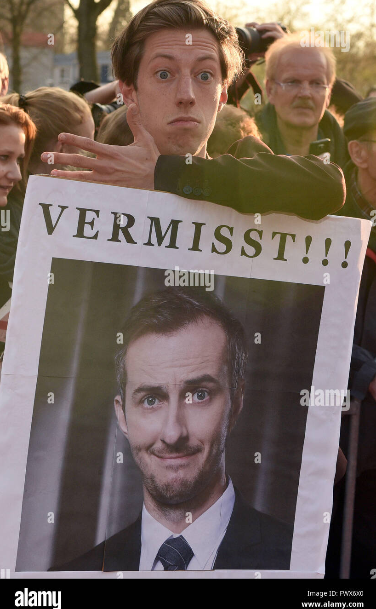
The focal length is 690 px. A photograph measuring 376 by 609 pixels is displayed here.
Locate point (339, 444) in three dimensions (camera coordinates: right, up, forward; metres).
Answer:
(0.55, -0.50, 2.48)

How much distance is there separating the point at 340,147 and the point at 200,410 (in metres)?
1.89

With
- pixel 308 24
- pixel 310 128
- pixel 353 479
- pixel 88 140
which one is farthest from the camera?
pixel 308 24

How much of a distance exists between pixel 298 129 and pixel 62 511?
208 cm

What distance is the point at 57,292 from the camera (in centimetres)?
168

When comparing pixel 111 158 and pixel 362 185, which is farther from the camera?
pixel 362 185

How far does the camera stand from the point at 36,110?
279 centimetres

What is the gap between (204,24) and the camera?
72.2 inches

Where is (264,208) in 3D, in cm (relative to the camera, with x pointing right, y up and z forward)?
(19, 24, 174)

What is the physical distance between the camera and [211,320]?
5.88ft

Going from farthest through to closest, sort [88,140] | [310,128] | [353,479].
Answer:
[310,128] > [353,479] > [88,140]

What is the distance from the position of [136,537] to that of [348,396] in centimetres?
98

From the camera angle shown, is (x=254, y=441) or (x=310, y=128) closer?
(x=254, y=441)

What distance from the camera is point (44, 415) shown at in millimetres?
1686

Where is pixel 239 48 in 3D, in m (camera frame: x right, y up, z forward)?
(0.15, 0.76, 2.03)

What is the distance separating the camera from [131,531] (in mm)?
1738

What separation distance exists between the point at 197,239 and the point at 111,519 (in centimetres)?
73

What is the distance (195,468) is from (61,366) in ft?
1.43

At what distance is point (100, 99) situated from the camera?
3699 mm

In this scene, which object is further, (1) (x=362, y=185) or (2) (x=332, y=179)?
(1) (x=362, y=185)

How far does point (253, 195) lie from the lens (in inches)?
67.3

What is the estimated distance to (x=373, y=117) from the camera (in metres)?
2.57
